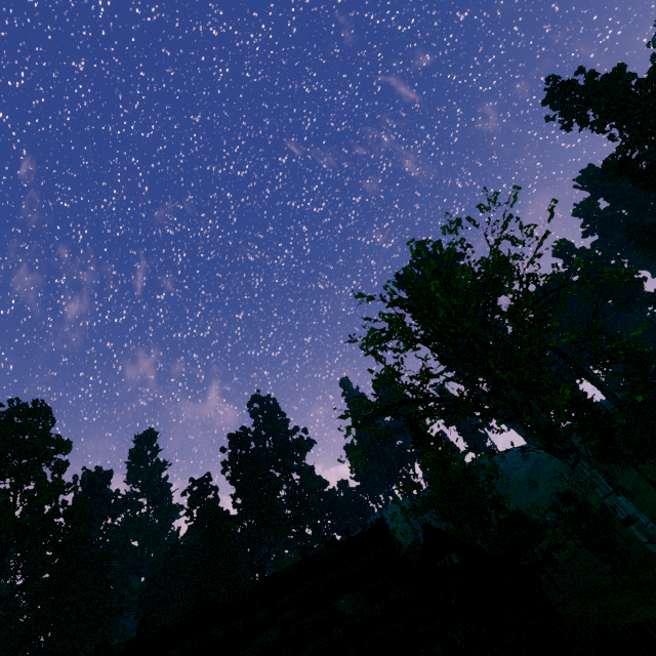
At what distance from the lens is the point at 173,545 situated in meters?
77.2

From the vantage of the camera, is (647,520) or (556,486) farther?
(556,486)

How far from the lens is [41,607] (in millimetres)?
46500

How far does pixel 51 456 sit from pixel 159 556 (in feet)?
121

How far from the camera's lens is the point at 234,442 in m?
71.8

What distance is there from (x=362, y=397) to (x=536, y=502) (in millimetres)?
72088

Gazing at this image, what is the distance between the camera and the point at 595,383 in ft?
195

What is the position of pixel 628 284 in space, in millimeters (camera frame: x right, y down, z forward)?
(62197, -9006, 67812)

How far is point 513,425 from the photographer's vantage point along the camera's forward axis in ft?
40.9

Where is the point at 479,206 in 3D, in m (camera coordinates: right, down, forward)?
(6.73, -5.40, 14.59)

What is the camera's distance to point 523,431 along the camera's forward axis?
12.2 metres

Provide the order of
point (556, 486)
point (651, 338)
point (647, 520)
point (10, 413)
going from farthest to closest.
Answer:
1. point (651, 338)
2. point (556, 486)
3. point (10, 413)
4. point (647, 520)

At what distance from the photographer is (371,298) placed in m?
14.0

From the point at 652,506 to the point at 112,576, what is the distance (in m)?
100

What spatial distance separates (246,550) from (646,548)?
62.1m

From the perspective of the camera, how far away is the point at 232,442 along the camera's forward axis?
241ft

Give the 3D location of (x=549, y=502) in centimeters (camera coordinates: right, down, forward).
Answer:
(4231, 3332, 6253)

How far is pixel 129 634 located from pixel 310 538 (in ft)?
150

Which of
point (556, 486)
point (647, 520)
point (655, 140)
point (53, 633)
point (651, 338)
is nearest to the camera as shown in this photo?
point (647, 520)

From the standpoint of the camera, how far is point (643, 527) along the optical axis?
962 cm

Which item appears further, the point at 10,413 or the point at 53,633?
the point at 10,413

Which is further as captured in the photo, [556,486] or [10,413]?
[556,486]

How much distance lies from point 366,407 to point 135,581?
98031 millimetres
